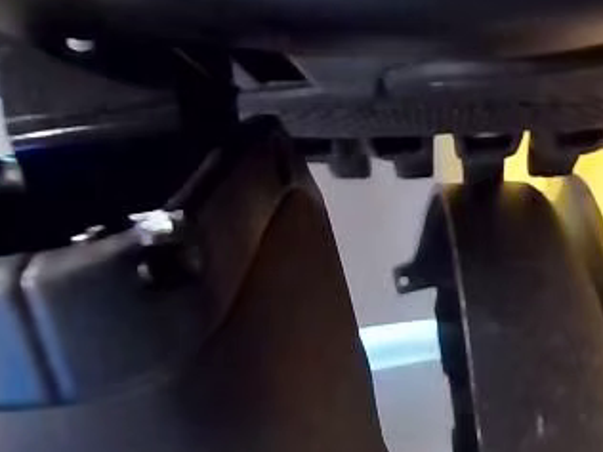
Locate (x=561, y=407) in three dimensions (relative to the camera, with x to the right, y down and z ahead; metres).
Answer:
(0.056, 0.039, 0.117)

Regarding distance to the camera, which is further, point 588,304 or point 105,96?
point 588,304

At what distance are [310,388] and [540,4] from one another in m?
0.047

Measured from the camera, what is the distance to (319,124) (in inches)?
3.14

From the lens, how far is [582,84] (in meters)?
0.058

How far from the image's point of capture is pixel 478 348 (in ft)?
0.389

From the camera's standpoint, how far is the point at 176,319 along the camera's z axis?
5.2 cm

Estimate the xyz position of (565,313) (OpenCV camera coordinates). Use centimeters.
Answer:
(5.9, 2.0, 12.2)

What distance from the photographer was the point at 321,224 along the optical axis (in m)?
0.075

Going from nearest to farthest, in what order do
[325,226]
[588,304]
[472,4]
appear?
[472,4] < [325,226] < [588,304]

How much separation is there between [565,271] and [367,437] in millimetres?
71

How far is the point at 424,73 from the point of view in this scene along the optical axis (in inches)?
2.19

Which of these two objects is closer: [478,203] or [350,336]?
[350,336]

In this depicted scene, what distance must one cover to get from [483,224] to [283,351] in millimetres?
81

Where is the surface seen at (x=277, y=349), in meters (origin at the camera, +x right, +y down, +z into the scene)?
(-0.002, 0.013, 0.062)

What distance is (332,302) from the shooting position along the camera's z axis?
7.4 cm

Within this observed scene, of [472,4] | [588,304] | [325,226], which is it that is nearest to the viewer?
[472,4]

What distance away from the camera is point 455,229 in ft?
0.429

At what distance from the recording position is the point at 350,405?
0.249ft

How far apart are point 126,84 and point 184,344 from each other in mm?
27

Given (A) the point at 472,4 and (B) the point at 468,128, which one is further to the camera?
(B) the point at 468,128

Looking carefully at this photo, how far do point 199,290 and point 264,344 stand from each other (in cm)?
1.1

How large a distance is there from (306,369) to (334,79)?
3.2 cm
